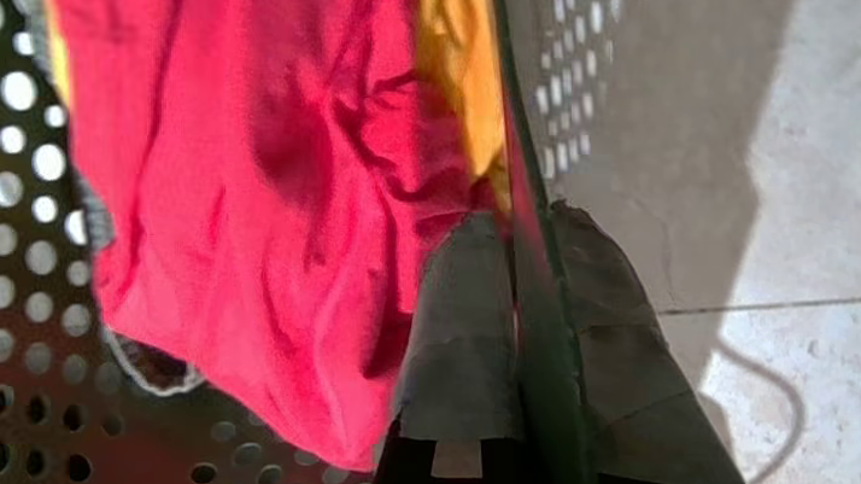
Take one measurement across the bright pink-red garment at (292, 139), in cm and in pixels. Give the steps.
Physical size ≈ 14.5 cm
Endpoints: (73, 153), (458, 130)
Size in pixels = sqrt((458 - 73)^2 + (153 - 130)^2) = 386 px
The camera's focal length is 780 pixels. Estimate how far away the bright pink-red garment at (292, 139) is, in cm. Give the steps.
Distance from the camera = focal length * physical size / size in pixels = 780 * 14.5 / 386 = 29.3 cm
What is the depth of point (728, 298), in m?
0.471
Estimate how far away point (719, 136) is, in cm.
42.6
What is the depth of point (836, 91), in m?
0.410
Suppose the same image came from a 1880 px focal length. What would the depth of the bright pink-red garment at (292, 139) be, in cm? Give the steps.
Distance from the camera = focal length * physical size / size in pixels = 1880 * 14.5 / 386 = 70.6 cm
